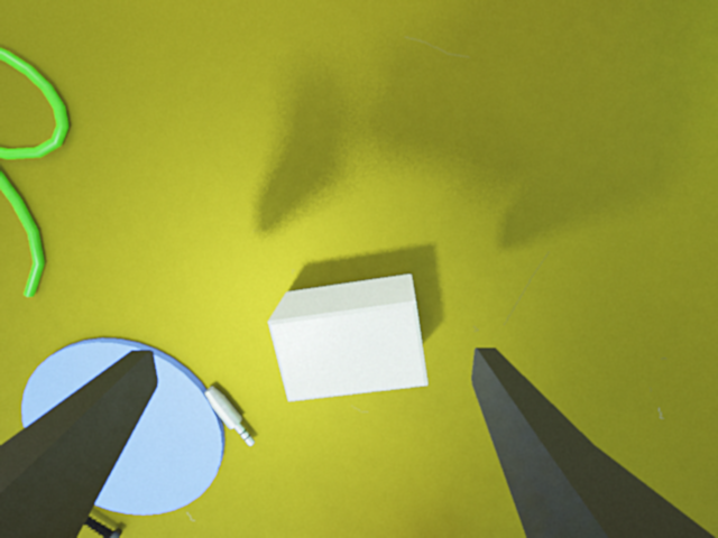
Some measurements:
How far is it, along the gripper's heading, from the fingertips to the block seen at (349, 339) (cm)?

approximately 3.1 centimetres

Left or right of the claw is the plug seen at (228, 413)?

left

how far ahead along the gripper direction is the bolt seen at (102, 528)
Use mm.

approximately 63 millimetres

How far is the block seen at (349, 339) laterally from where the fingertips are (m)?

right by 0.010 metres

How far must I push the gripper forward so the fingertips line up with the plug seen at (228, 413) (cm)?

approximately 6.0 centimetres

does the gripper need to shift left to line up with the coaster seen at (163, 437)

yes

